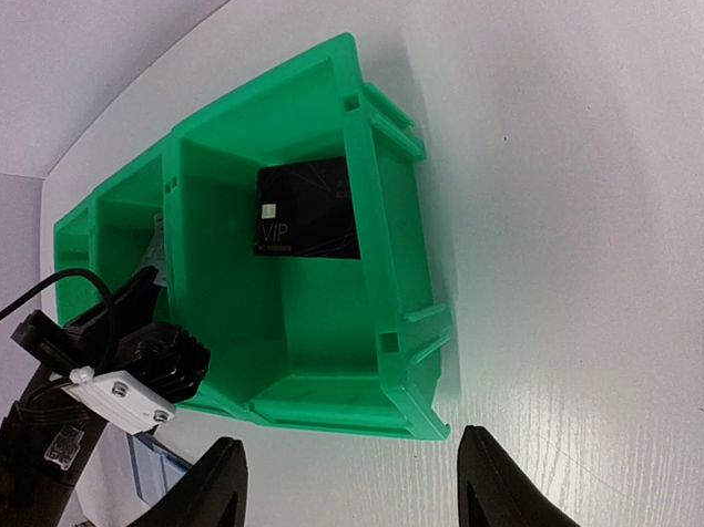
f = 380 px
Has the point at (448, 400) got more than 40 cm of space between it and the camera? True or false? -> False.
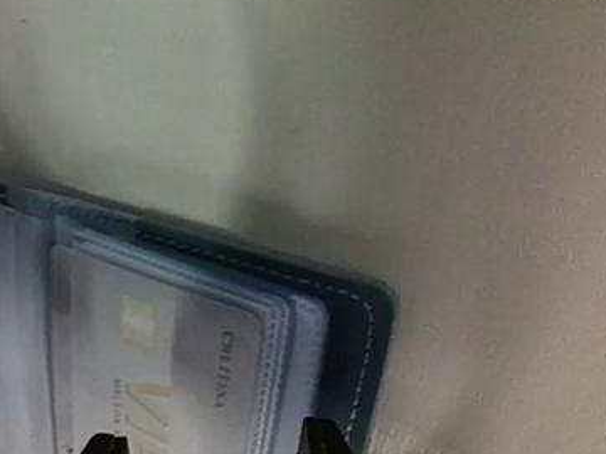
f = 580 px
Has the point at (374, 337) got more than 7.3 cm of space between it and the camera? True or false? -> True.
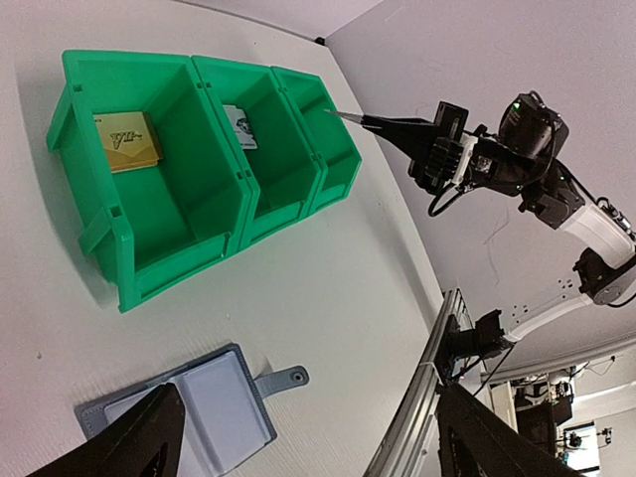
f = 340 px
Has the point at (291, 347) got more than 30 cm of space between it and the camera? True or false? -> True.
